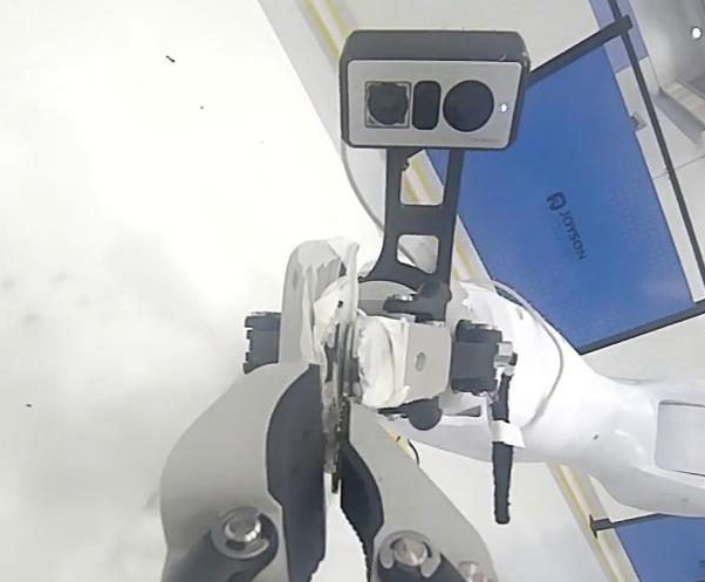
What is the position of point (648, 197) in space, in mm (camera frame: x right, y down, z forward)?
(1420, -443, 2845)

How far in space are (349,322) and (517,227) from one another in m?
3.11

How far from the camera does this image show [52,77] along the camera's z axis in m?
0.33

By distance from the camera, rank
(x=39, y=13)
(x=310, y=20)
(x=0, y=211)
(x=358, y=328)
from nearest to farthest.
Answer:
(x=358, y=328), (x=0, y=211), (x=39, y=13), (x=310, y=20)

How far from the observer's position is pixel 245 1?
61.3cm

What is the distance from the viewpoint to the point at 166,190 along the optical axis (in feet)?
1.23

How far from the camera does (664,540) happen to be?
3698 millimetres

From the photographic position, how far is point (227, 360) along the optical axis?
1.185ft

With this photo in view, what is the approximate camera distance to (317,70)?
2862 millimetres

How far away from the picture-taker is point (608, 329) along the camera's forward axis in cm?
320.4

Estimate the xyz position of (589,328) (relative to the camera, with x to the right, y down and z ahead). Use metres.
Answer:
(1.346, 0.211, 3.227)

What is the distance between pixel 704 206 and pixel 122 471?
6081 mm

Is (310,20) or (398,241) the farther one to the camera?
(310,20)

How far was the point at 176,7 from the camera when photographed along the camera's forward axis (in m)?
0.48

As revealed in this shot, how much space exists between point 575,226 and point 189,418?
2986 millimetres

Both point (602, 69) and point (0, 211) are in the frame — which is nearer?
point (0, 211)

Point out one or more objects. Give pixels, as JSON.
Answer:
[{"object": "key", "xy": [335, 433]}]

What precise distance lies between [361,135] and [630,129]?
9.485 feet
